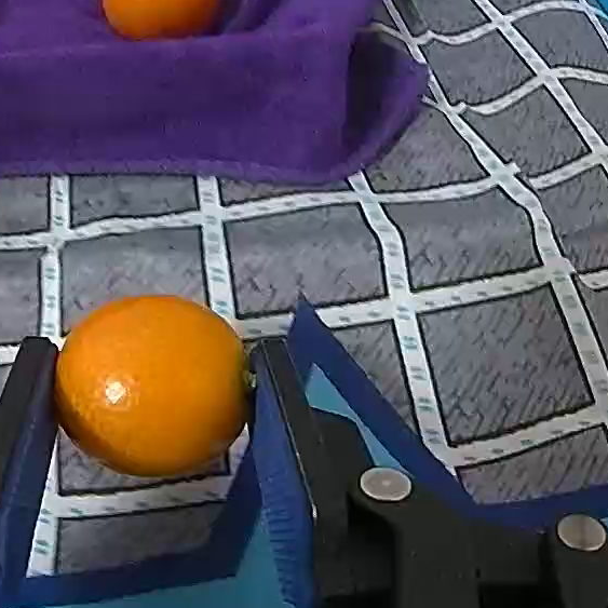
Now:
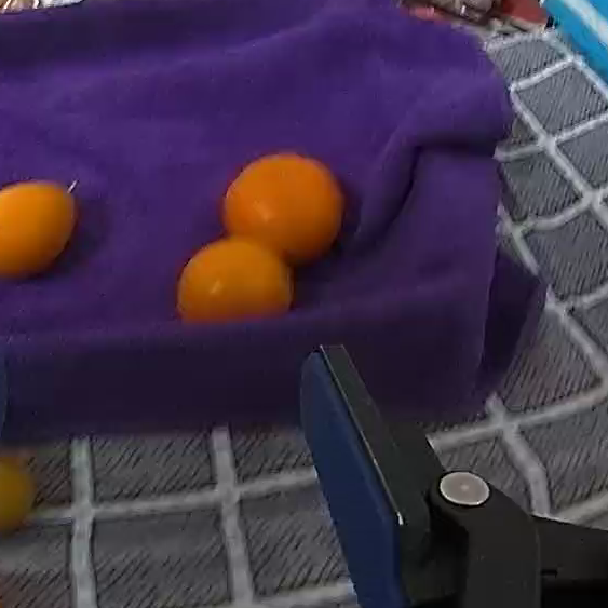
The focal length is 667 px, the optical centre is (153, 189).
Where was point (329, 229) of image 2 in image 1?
[208, 9]
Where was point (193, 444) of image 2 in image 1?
[35, 190]
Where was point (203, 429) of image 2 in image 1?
[48, 176]
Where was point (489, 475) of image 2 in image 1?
[340, 241]
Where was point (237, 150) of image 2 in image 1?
out of view
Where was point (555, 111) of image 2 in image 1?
out of view
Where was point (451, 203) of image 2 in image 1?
out of view
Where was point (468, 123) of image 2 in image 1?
out of view
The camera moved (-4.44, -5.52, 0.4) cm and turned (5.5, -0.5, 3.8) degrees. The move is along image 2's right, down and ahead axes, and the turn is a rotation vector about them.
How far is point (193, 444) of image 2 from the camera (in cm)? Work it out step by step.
Same point in image 1: (35, 190)
Lens distortion: too large to triangulate
Depth by eye ≈ 18.9 cm
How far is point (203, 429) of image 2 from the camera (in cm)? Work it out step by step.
Same point in image 1: (48, 176)
Lens distortion: too large to triangulate
Depth by eye ≈ 19.0 cm
